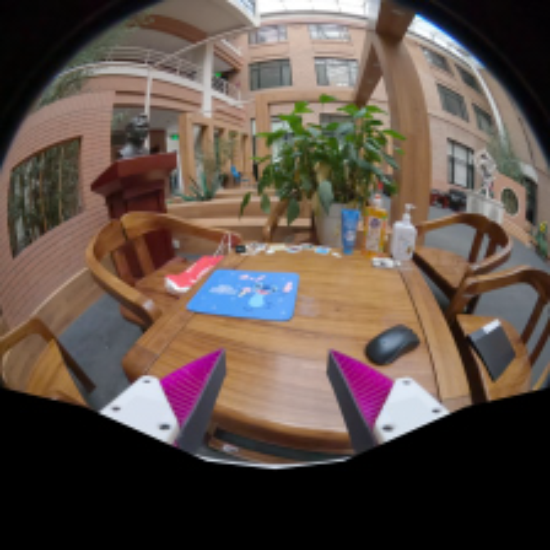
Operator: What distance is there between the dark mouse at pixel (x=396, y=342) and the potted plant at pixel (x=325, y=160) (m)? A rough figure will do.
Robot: 1.00
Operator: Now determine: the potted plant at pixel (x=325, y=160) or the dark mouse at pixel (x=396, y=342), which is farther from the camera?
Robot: potted plant
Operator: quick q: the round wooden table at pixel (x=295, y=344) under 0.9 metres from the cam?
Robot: Yep
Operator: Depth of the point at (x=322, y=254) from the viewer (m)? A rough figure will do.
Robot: 0.74
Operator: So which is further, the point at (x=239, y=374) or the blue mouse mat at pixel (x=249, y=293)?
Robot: blue mouse mat at pixel (x=249, y=293)
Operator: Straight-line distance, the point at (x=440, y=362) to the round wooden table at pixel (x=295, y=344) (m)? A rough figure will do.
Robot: 0.30
